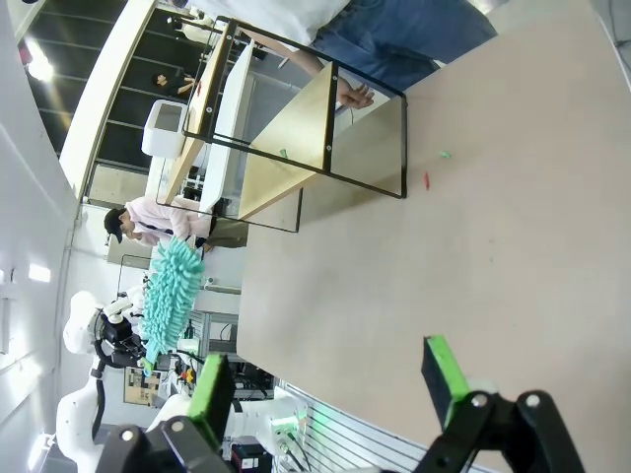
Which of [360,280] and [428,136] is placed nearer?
[428,136]

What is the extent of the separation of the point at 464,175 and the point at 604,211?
0.214m

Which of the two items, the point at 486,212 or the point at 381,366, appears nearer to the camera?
the point at 486,212

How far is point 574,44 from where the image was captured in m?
0.291

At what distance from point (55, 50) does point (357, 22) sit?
15.376 feet

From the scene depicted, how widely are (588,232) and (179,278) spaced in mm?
604

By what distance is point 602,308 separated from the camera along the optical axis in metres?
0.246

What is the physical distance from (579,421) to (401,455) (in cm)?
53.9

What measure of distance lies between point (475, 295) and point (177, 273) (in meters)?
0.480

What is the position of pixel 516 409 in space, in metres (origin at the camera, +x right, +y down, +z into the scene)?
(0.066, 0.052, 0.094)

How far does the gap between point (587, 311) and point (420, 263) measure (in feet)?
0.896

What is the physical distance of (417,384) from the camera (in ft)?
1.552

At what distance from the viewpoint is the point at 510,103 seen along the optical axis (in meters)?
0.386

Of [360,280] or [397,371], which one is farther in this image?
[360,280]

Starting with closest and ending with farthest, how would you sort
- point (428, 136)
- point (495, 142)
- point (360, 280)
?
point (495, 142) → point (428, 136) → point (360, 280)

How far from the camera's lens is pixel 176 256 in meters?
0.604

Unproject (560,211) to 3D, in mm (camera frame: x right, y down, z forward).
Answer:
(266, -39, 317)

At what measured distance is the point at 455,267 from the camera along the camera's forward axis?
458 mm

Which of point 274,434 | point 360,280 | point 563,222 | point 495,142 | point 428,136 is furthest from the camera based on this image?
point 274,434

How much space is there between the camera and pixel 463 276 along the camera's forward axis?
1.458 ft

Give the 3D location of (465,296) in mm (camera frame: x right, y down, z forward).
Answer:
(203, 63, 435)

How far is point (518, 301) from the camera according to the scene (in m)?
0.353

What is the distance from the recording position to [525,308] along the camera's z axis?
1.120 ft
